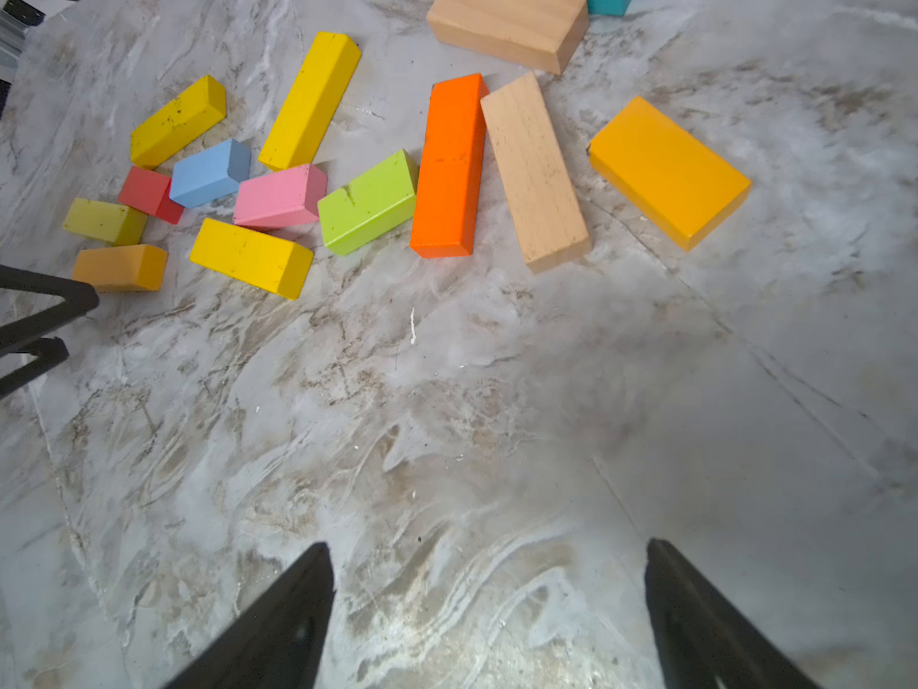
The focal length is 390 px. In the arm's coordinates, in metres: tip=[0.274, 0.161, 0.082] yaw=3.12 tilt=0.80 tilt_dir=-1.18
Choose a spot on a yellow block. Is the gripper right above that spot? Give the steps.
Yellow block: at (684, 188)
Spot straight below the gripper: (556, 519)
Error right in the picture: about 0.058 m
Error up in the picture: about 0.118 m
Picture right, in the arm's axes = (cos(yaw), sin(yaw)) = (cos(3.12), sin(3.12)) = (-1.000, 0.022)
Picture up, in the arm's axes = (-sin(yaw), cos(yaw)) = (-0.022, -1.000)
Move = error right * picture right + error up * picture up = 0.058 * (-1.000, 0.022) + 0.118 * (-0.022, -1.000) = (-0.061, -0.117) m
Goal = tip + move = (0.274, 0.161) + (-0.061, -0.117) = (0.213, 0.044) m
Distance to move = sqrt((-0.061)^2 + (-0.117)^2) = 0.132 m
Lined up (within 0.02 m)? 0.132 >= 0.02, so no
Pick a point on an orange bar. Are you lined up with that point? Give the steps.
Orange bar: at (443, 231)
Spot straight below the gripper: (556, 519)
Error right in the picture: about -0.047 m
Error up in the picture: about 0.120 m
Picture right, in the arm's axes = (cos(yaw), sin(yaw)) = (cos(3.12), sin(3.12)) = (-1.000, 0.022)
Picture up, in the arm's axes = (-sin(yaw), cos(yaw)) = (-0.022, -1.000)
Move = error right * picture right + error up * picture up = -0.047 * (-1.000, 0.022) + 0.120 * (-0.022, -1.000) = (0.044, -0.121) m
Goal = tip + move = (0.274, 0.161) + (0.044, -0.121) = (0.318, 0.040) m
Distance to move = sqrt(0.044^2 + (-0.121)^2) = 0.129 m
Lined up (within 0.02 m)? 0.129 >= 0.02, so no
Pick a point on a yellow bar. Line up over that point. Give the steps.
Yellow bar: at (195, 111)
Spot straight below the gripper: (556, 519)
Error right in the picture: about -0.263 m
Error up in the picture: about 0.254 m
Picture right, in the arm's axes = (cos(yaw), sin(yaw)) = (cos(3.12), sin(3.12)) = (-1.000, 0.022)
Picture up, in the arm's axes = (-sin(yaw), cos(yaw)) = (-0.022, -1.000)
Move = error right * picture right + error up * picture up = -0.263 * (-1.000, 0.022) + 0.254 * (-0.022, -1.000) = (0.257, -0.260) m
Goal = tip + move = (0.274, 0.161) + (0.257, -0.260) = (0.531, -0.099) m
Distance to move = sqrt(0.257^2 + (-0.260)^2) = 0.366 m
Already lined up (within 0.02 m)? 0.366 >= 0.02, so no
